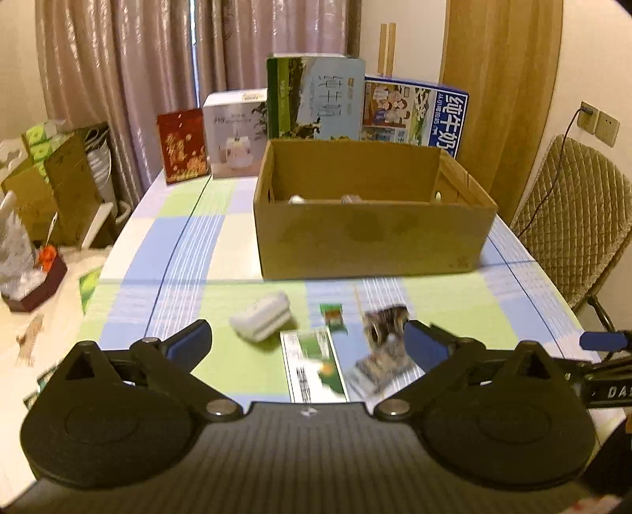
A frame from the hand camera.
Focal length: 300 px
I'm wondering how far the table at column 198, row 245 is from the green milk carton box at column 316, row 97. That's roughly 380 millimetres.
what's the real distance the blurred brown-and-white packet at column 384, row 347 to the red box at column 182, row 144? It comes to 575 millimetres.
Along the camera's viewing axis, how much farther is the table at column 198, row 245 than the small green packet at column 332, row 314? About 111 millimetres further away.
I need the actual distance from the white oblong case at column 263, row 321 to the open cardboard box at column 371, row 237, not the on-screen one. It comes to 175 millimetres.
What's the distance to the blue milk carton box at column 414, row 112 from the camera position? 626 millimetres or so.
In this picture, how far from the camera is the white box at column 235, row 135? It's about 589 millimetres away.
